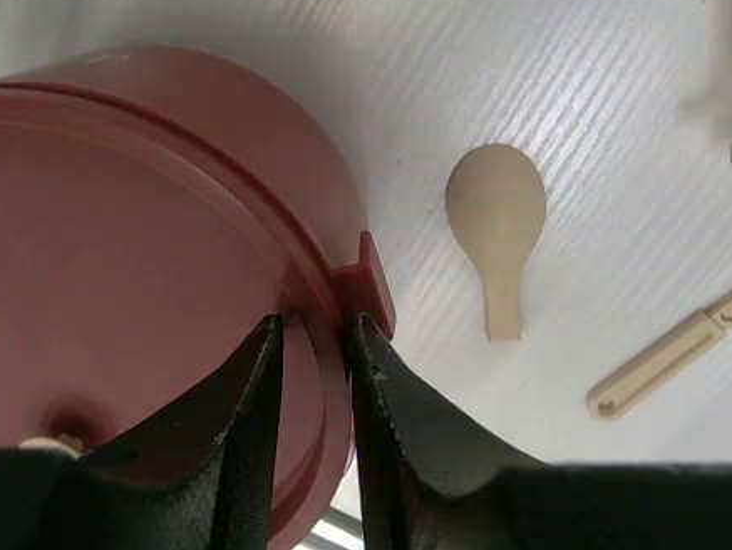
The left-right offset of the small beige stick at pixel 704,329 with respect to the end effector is 0.142 m to the right.
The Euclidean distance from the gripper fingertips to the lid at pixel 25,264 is 0.071 m.
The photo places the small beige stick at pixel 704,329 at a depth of 0.240 m.
